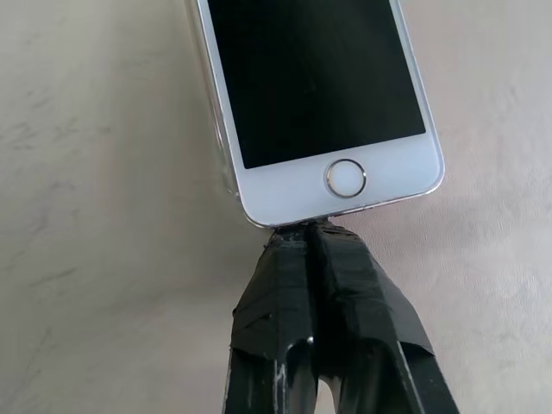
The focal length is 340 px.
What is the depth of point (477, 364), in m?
0.107
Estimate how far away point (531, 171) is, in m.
0.118
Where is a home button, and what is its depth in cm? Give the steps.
Pixel: (346, 177)
Endpoints: (326, 178), (366, 178)
Apparent span = 366 - 326 = 40 px
Real span ≈ 1.1 cm
Depth = focal length × real span / apparent span = 340 × 1.1 / 40 = 9.4 cm
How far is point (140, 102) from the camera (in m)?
0.102
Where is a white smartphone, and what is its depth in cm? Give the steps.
Pixel: (326, 128)
Endpoints: (214, 117), (419, 76)
Apparent span = √((419 - 214)² + (117 - 76)²) = 209 px
Real span ≈ 5.9 cm
Depth = focal length × real span / apparent span = 340 × 5.9 / 209 = 9.6 cm
